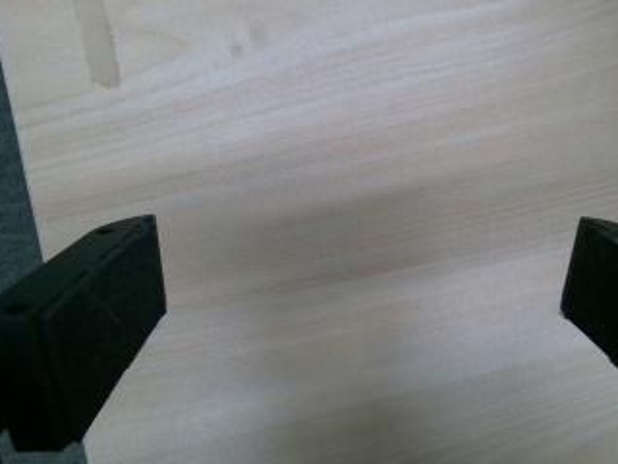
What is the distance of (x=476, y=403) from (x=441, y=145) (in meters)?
0.088

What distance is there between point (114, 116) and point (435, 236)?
11.3cm

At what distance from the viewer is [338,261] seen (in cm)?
13.9

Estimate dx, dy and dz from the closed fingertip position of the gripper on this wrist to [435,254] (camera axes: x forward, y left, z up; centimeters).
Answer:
(2.8, -2.6, -0.5)

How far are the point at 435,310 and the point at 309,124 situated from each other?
75mm

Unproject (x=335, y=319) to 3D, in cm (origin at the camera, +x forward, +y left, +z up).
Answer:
(13.9, -0.9, -2.9)

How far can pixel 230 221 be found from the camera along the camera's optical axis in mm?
140

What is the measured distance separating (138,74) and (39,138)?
0.038m

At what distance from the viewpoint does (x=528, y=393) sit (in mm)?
137

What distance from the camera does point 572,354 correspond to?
0.137 m

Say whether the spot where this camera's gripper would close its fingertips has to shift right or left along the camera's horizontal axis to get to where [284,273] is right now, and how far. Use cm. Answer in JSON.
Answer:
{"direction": "left", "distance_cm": 2.4}

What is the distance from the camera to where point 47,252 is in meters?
0.141

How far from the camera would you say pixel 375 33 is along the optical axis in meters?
0.141

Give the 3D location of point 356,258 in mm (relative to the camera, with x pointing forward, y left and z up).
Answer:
(139, -16, -9)

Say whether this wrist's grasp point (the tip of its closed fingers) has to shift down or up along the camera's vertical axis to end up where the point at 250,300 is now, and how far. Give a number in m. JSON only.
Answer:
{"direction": "down", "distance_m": 0.021}

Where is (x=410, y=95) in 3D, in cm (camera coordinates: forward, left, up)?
(14.0, -3.4, 4.6)

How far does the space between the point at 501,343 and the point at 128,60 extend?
0.513 ft

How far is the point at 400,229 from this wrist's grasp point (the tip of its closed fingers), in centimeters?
3.2

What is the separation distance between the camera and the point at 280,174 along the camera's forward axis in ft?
0.460

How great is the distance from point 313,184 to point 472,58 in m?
0.069

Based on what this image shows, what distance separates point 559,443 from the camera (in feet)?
0.448

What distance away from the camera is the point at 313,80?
0.462 ft
